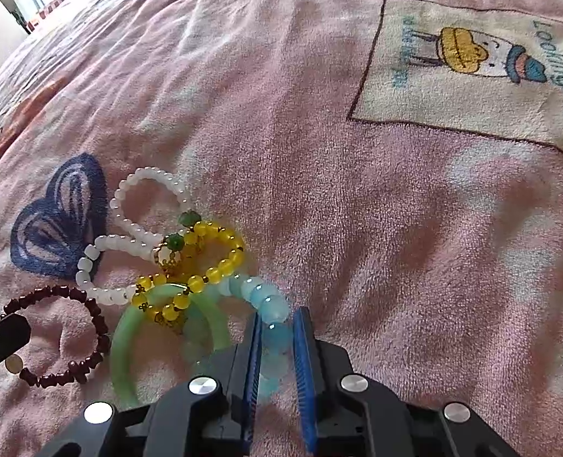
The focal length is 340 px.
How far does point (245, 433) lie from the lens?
0.218 feet

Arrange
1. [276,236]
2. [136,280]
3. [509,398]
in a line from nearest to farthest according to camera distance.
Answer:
[509,398] < [276,236] < [136,280]

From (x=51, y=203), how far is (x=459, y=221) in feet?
0.93

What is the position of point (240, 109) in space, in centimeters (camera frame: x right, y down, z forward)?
(-2.5, -7.5, 20.4)

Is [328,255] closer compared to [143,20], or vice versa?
[328,255]

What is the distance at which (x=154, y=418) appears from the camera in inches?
2.51

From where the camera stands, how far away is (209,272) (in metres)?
0.16

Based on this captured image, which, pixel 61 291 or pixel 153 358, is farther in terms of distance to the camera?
pixel 61 291

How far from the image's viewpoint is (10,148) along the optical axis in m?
0.32

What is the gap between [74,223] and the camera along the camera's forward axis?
0.703 feet

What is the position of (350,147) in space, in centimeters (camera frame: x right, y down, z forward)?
(3.5, -4.2, 16.7)

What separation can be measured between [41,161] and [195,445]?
31.9cm

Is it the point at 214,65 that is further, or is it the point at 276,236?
the point at 214,65

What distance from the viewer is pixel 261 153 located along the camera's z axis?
0.18m

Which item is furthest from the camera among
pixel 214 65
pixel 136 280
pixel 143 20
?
pixel 143 20

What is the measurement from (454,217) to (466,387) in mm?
72

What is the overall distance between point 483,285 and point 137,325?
16.8cm

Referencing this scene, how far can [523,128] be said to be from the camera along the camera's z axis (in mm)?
144

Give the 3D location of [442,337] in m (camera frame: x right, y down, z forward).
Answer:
(0.064, 0.042, 0.117)

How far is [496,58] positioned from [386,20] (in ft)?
0.31

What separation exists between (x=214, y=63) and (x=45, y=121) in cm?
22.9

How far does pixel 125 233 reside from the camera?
201 mm

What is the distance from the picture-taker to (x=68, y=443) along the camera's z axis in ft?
0.17
